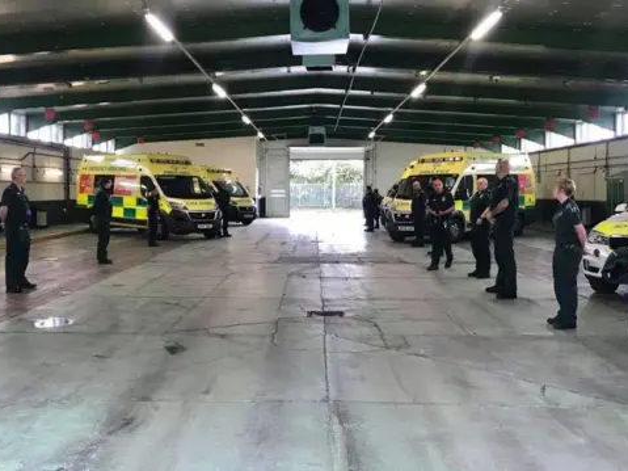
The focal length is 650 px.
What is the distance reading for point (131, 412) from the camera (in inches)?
170

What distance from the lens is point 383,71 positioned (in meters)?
19.7

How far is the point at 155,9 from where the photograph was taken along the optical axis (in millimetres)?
12121

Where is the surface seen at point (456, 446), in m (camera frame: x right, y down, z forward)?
(0.83, 1.22, 3.77)

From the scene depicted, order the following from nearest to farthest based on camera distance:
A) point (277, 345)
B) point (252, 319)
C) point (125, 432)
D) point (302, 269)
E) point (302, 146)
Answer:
point (125, 432), point (277, 345), point (252, 319), point (302, 269), point (302, 146)

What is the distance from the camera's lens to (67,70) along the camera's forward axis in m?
16.0

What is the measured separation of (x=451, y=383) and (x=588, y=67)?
13.0m

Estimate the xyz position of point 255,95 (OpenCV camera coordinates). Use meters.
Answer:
(-2.11, -5.02, 23.08)

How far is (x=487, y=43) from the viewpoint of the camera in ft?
49.1

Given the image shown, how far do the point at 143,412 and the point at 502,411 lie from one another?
2420 mm

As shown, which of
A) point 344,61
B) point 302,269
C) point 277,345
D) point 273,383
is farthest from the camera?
point 344,61

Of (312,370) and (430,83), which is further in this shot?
(430,83)

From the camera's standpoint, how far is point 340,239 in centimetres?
1984

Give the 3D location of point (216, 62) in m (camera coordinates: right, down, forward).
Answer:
(-2.54, -4.53, 16.87)

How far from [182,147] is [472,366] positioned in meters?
30.0

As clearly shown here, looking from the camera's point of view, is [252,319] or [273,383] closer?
[273,383]

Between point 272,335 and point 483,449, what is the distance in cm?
323

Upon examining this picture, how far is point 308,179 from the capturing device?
53598 millimetres

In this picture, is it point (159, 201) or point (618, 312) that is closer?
point (618, 312)

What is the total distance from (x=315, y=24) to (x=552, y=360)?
3530mm

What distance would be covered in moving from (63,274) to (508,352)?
8.12 metres

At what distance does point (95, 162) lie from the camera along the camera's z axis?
20296 mm

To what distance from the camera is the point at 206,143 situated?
34.1 metres
